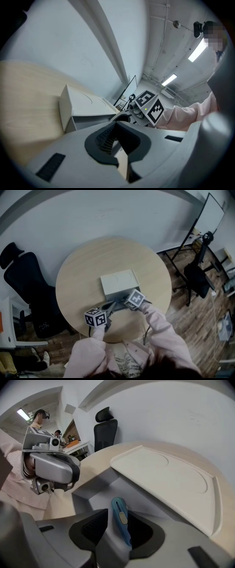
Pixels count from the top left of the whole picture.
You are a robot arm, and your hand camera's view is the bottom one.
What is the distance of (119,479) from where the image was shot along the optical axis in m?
0.205

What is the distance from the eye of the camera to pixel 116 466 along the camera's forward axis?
159 millimetres

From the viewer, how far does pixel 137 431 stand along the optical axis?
0.655 metres

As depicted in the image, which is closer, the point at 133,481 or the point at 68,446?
the point at 133,481

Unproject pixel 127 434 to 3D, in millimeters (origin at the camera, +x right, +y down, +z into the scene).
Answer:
(131, -518, 765)

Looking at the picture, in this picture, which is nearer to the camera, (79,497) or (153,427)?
(79,497)

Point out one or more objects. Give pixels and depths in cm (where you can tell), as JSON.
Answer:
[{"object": "blue plastic utility knife", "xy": [119, 522]}, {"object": "cream rectangular box", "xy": [169, 474], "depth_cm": 11.3}]

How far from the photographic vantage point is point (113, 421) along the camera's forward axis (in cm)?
67.3

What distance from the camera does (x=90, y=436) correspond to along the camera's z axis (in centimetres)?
119.6

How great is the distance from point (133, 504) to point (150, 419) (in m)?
0.752

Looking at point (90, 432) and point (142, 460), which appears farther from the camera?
point (90, 432)

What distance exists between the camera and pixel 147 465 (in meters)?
0.146

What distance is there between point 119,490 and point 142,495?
0.208 feet

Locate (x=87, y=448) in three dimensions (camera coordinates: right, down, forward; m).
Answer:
(-0.597, -0.500, 1.173)

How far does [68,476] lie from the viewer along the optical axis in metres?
0.073

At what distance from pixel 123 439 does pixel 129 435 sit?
13.0cm

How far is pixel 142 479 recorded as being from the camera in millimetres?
118

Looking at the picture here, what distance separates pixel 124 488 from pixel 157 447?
456 mm
